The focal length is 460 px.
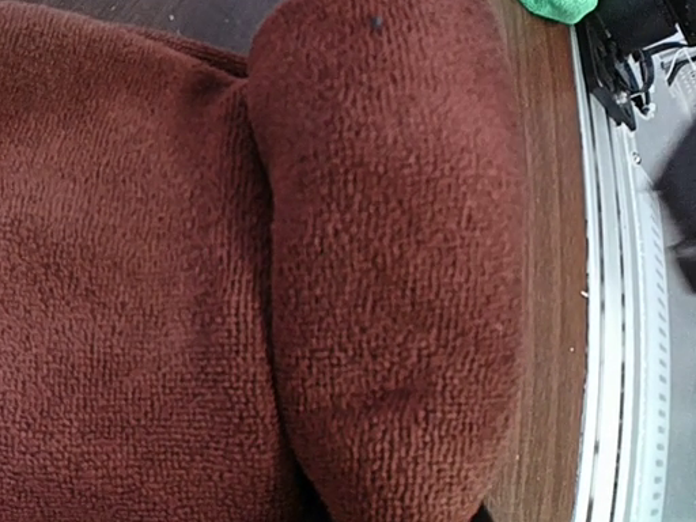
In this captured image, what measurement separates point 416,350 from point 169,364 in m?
0.045

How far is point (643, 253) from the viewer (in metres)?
0.259

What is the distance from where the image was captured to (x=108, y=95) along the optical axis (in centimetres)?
8.2

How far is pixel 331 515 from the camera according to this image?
0.071m

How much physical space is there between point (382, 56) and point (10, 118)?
0.071 m

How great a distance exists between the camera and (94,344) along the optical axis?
2.85 inches

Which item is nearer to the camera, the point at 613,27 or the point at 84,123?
the point at 84,123

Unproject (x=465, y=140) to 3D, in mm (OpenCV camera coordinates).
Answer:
(19, -19, 70)

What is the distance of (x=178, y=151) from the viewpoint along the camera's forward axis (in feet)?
0.293

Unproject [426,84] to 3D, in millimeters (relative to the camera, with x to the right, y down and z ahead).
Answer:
(12, -29, 70)

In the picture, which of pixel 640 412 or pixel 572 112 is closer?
pixel 640 412

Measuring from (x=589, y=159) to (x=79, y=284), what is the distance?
10.37 inches

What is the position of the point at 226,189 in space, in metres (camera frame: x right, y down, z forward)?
(-0.024, -0.014, 0.089)

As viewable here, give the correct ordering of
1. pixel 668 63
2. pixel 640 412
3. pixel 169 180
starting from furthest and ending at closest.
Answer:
pixel 668 63, pixel 640 412, pixel 169 180

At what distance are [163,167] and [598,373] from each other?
0.209 meters

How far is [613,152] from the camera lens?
27.4 centimetres

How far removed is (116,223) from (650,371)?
28.7cm

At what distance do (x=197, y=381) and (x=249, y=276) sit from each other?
0.072 feet

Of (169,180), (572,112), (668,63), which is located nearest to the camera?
(169,180)

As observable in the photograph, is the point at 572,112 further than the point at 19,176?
Yes

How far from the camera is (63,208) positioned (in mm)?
74

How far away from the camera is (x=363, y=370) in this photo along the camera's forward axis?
0.069m

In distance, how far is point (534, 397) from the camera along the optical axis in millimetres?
162
